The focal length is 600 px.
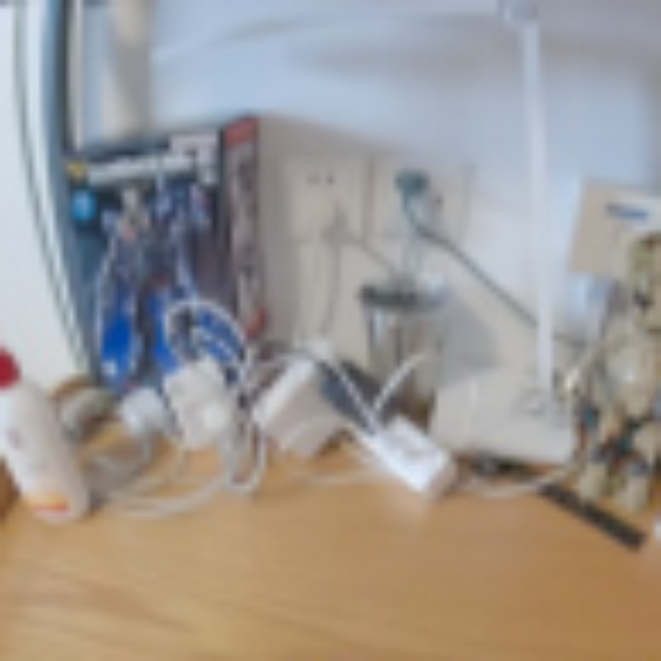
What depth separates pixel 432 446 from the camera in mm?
496

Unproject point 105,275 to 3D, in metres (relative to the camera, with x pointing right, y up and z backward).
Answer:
(-0.243, 0.070, -0.608)

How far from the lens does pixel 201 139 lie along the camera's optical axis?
0.52m

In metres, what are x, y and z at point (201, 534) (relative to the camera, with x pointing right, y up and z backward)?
(-0.119, -0.169, -0.495)

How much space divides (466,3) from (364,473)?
0.42 meters

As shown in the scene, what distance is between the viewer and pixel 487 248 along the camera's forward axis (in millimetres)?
586

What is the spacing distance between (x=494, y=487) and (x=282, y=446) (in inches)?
7.76

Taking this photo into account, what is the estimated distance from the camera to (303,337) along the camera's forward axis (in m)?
0.68

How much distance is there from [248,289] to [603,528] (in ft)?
1.37

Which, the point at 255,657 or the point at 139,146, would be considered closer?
the point at 255,657

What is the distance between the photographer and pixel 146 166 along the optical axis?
541 millimetres

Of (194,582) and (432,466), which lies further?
(432,466)

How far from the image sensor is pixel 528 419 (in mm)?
560

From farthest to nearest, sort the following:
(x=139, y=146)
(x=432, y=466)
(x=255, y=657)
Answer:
(x=139, y=146) → (x=432, y=466) → (x=255, y=657)

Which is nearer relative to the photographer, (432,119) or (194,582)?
(194,582)

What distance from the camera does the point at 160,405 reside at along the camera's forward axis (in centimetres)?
63.9

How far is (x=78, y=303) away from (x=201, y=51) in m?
0.30

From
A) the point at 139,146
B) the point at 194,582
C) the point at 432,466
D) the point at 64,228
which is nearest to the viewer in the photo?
the point at 194,582

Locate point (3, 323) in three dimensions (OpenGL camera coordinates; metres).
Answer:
(-0.495, 0.046, -0.790)

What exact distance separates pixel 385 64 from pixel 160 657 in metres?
0.54

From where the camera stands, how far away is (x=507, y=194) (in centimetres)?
55.6

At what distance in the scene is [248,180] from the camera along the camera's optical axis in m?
0.58

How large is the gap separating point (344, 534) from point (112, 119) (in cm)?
51.1
